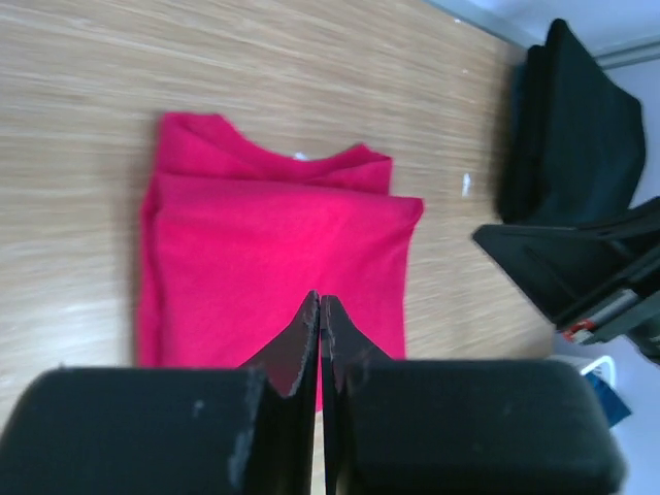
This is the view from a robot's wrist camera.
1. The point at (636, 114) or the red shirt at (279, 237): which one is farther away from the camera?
point at (636, 114)
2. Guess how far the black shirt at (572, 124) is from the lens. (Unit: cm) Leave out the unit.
49.6
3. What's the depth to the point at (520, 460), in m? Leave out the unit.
0.029
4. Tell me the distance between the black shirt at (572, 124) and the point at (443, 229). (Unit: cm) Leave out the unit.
20.9
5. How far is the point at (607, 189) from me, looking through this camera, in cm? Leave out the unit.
56.3
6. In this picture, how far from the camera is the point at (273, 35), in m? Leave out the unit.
0.323
